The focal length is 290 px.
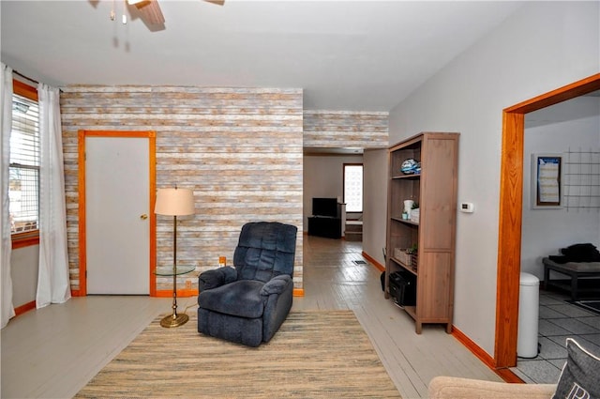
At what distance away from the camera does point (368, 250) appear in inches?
236

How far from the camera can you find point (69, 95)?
3.76m

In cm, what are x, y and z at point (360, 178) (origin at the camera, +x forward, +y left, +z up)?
(968, -202, 69)

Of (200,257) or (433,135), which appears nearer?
(433,135)

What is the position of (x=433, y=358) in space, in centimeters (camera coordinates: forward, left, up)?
(248, -114, -136)

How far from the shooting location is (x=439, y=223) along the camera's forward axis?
2.85 meters

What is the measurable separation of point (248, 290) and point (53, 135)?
10.2 feet

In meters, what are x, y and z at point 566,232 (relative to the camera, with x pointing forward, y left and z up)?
(4.21, -3.88, -0.48)

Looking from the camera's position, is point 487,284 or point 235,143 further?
point 235,143

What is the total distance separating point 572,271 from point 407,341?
264cm

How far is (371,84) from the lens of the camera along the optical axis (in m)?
3.72

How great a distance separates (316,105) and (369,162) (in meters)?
1.93

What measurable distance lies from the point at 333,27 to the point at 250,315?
8.42ft

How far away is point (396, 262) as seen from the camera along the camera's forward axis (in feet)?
11.9

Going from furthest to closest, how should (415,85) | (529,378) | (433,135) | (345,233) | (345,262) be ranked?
(345,233), (345,262), (415,85), (433,135), (529,378)

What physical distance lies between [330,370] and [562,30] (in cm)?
280

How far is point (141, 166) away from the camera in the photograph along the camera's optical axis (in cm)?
380

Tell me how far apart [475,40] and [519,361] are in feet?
9.10

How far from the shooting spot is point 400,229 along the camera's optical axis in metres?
3.82

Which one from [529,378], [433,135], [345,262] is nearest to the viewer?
[529,378]

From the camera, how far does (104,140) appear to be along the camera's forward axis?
379 cm

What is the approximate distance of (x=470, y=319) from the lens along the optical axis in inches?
104

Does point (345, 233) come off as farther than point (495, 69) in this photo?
Yes
